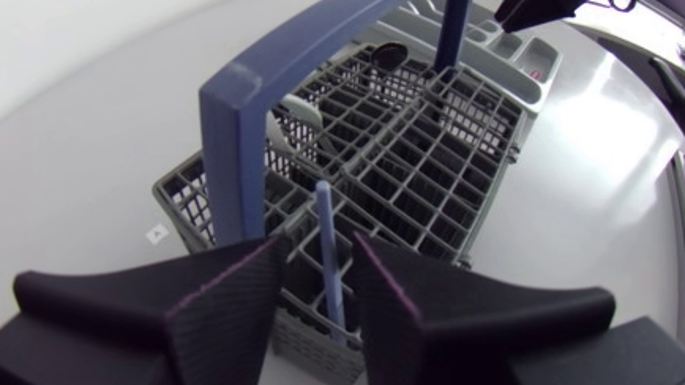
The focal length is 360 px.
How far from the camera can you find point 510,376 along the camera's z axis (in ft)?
0.129

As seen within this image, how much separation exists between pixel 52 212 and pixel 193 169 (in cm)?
23.7

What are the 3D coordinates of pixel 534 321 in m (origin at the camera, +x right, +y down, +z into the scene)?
(0.025, 0.018, 0.040)

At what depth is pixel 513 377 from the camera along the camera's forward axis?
38mm

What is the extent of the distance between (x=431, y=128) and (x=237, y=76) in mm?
151

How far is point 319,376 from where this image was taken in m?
0.227

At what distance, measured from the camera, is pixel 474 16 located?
0.612 m

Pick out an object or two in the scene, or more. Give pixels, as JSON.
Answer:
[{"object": "grey mesh cutlery basket", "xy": [187, 198]}, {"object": "thin blue plastic handle", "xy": [324, 205]}]

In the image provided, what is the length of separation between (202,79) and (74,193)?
8.99 inches

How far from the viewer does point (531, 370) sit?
3.8 cm

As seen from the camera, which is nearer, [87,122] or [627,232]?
[627,232]

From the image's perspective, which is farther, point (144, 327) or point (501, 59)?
point (501, 59)

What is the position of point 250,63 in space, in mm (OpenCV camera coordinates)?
(-24, -33, 88)

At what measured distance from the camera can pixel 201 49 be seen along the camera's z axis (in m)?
0.488

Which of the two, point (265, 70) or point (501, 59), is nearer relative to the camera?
point (265, 70)

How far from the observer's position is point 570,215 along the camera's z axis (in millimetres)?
336

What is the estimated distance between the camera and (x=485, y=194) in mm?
184

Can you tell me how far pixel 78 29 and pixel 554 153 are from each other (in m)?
0.728
